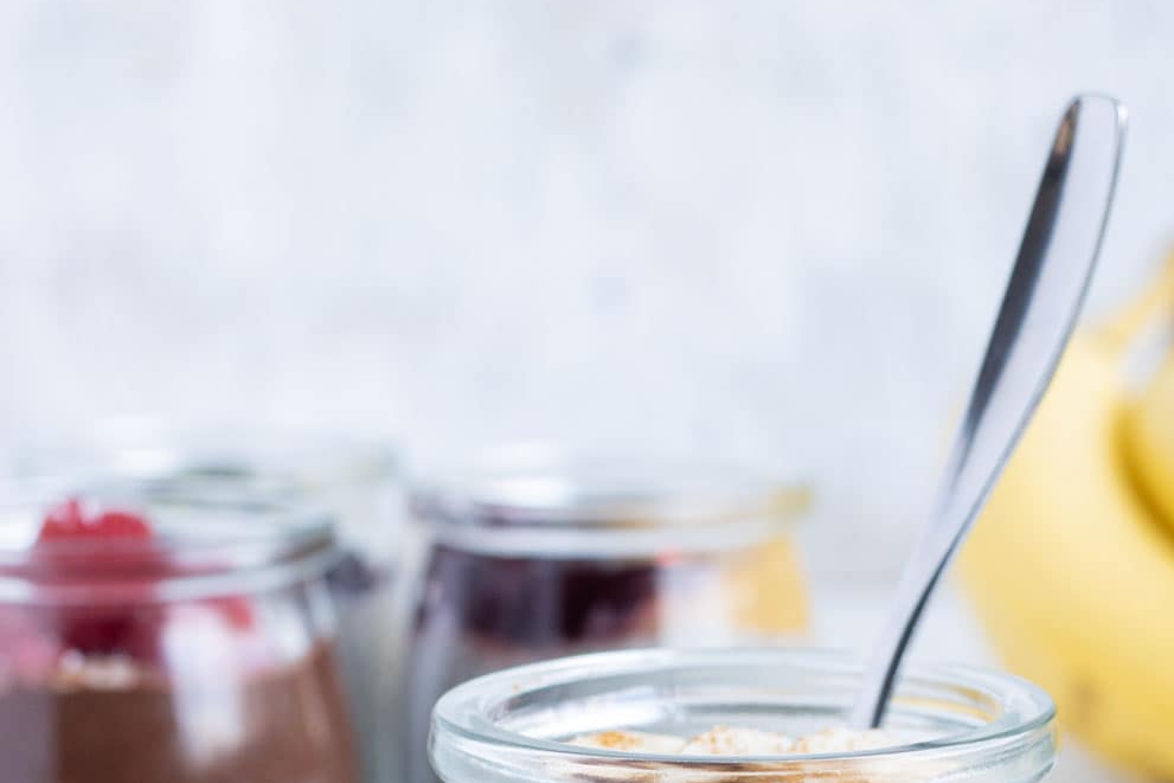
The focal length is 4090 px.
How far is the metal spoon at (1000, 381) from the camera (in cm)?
45.6
